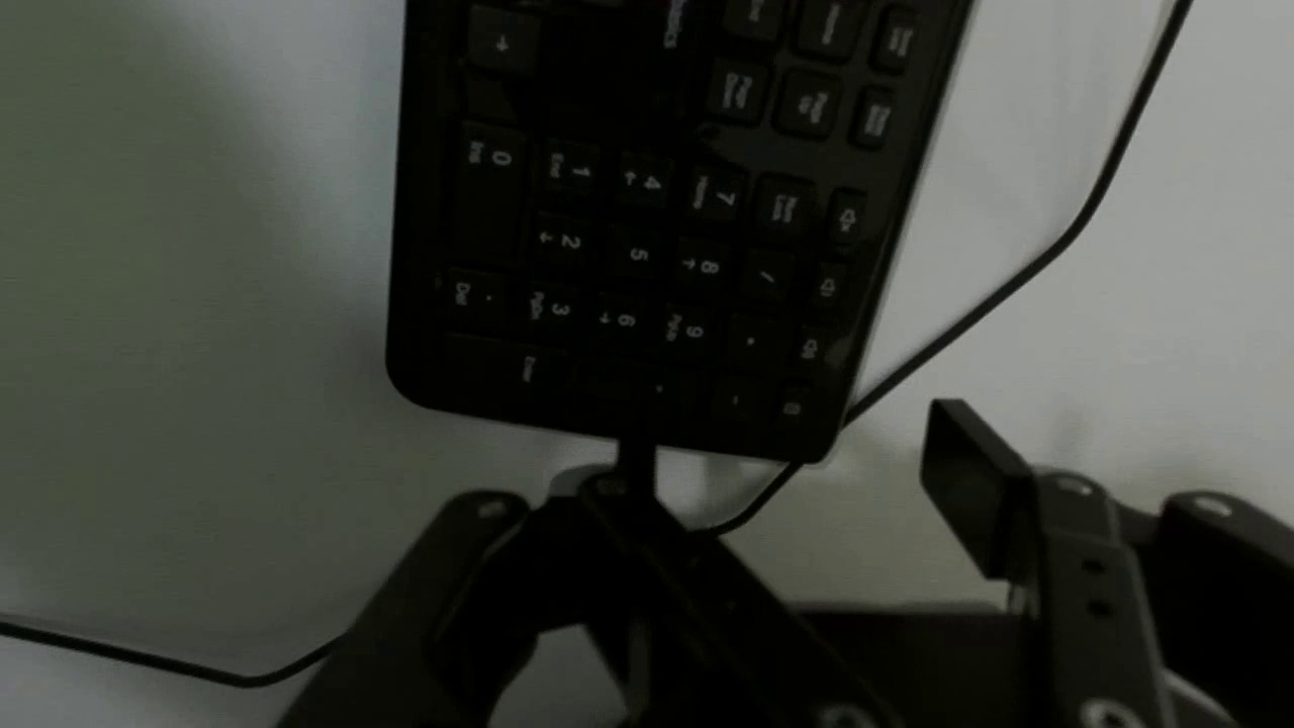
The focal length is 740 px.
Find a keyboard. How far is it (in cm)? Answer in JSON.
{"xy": [662, 148], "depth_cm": 19.0}
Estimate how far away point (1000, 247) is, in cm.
23.5
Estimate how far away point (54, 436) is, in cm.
21.6
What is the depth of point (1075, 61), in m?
0.21
